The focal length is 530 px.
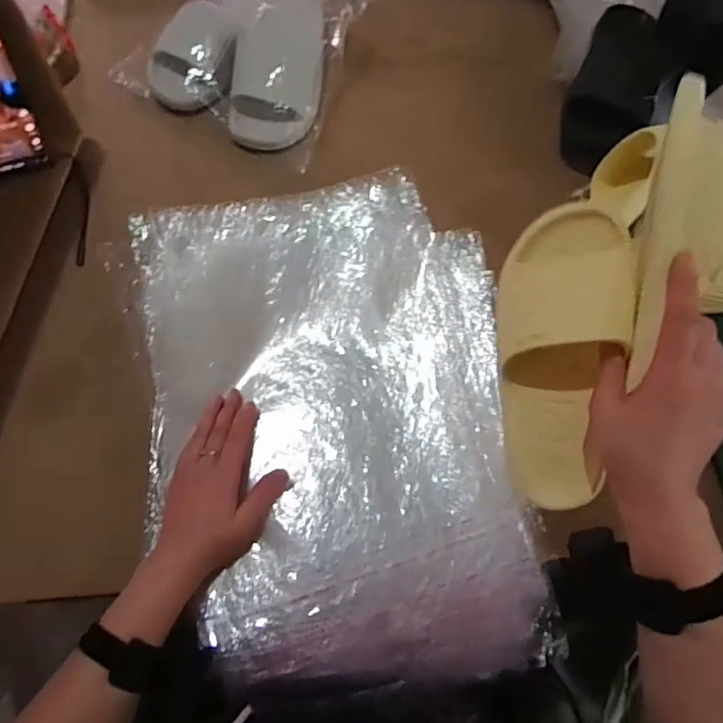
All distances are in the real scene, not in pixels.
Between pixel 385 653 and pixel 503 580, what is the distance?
0.415 feet

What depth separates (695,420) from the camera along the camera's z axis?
1.214 ft

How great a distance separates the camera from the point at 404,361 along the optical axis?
1.822 feet

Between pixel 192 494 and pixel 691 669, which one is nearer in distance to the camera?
pixel 691 669

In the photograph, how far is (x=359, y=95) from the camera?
0.80 metres

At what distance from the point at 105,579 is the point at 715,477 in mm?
648

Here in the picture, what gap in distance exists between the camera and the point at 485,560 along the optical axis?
486mm

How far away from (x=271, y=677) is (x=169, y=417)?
259 mm

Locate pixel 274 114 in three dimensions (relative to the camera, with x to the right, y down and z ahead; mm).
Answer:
(-112, -313, 689)

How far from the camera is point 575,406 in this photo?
0.45m

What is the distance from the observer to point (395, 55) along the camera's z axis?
79.5 centimetres

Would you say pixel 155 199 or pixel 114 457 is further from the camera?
pixel 155 199

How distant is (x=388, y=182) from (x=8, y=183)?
43.5 cm

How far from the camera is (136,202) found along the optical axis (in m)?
0.66

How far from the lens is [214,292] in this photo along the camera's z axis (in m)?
0.55

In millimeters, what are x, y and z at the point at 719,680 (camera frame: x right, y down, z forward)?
(237, 212, 355)

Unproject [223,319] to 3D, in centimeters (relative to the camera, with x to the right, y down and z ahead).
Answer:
(-14.5, -4.3, 54.8)

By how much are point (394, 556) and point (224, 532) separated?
15.6cm

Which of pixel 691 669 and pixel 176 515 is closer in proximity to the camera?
pixel 691 669

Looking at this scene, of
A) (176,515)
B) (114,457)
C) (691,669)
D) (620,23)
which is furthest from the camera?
(620,23)

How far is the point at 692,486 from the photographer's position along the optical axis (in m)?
0.37

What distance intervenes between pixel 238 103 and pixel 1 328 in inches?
15.80

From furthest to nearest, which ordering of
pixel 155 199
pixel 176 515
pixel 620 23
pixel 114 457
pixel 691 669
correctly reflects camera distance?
pixel 620 23 → pixel 155 199 → pixel 114 457 → pixel 176 515 → pixel 691 669
